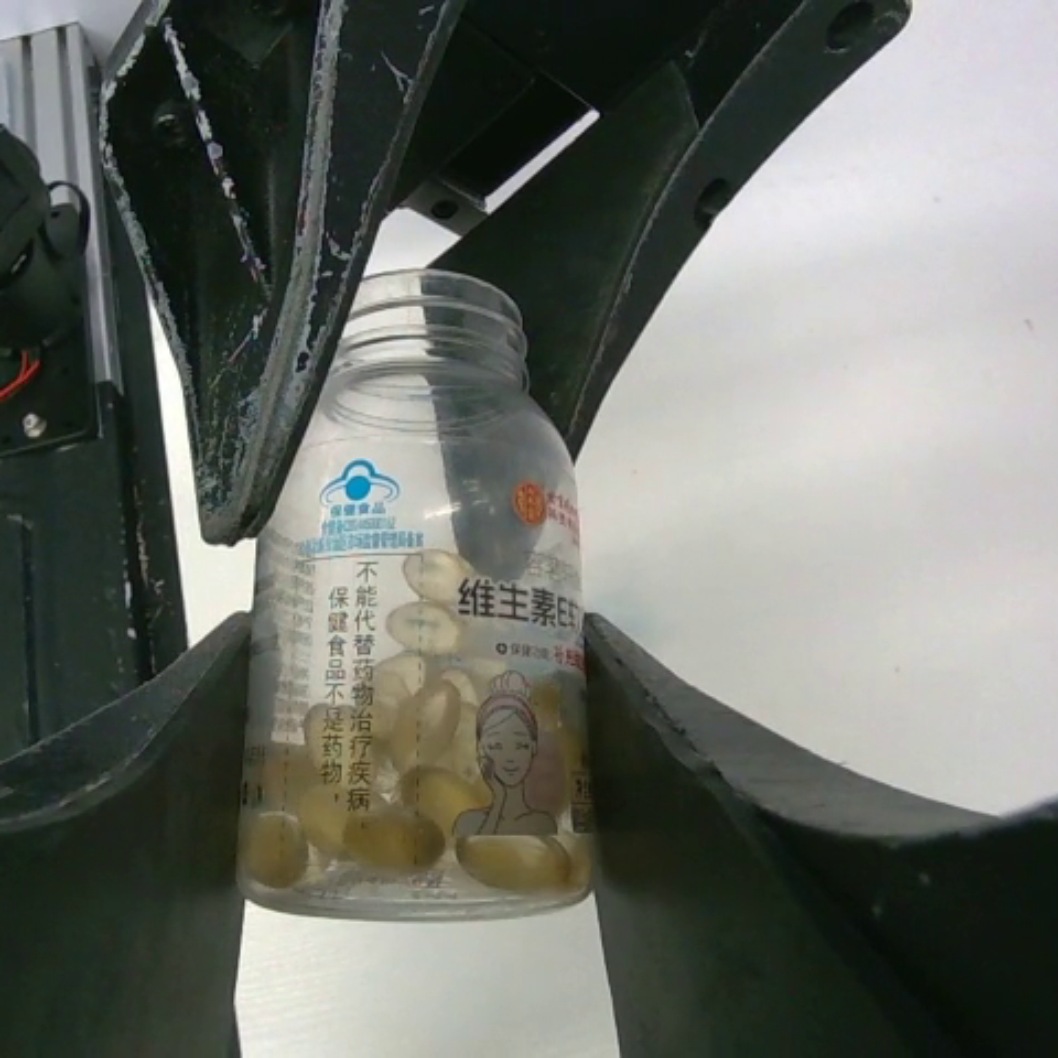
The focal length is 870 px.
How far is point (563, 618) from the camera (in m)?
0.119
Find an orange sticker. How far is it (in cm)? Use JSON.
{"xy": [532, 505], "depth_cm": 12.0}
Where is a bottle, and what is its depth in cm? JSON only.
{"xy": [413, 787], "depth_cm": 10.3}
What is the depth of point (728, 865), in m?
0.069
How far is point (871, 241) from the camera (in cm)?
54.7
